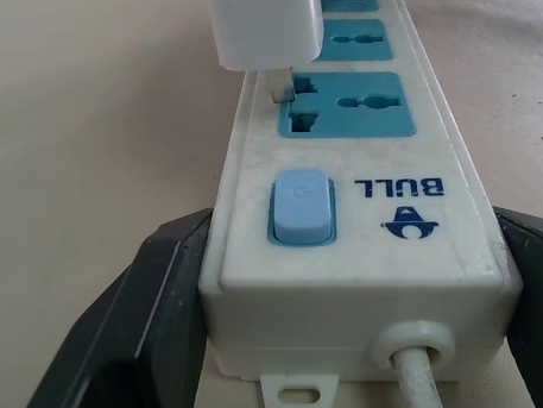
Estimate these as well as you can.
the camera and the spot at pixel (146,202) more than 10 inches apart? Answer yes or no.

No.

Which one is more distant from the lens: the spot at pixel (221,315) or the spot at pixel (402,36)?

The spot at pixel (402,36).

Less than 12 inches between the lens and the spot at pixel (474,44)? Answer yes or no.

Yes.

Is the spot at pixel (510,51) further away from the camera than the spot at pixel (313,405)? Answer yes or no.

Yes.

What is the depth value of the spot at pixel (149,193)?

6.1 inches.

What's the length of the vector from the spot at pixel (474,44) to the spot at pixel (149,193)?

6.7 inches.

